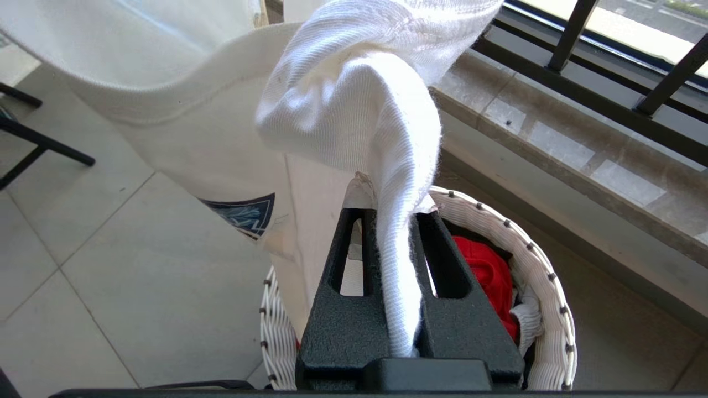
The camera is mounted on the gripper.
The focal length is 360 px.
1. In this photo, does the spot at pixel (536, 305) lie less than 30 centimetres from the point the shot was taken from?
no
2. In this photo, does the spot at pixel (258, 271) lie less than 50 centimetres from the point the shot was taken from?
no
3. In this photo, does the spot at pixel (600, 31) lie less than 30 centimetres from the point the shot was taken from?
no
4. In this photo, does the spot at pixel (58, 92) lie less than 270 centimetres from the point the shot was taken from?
yes
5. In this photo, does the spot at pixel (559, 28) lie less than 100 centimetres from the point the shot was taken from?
yes
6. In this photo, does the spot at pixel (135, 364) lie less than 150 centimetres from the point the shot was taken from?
yes
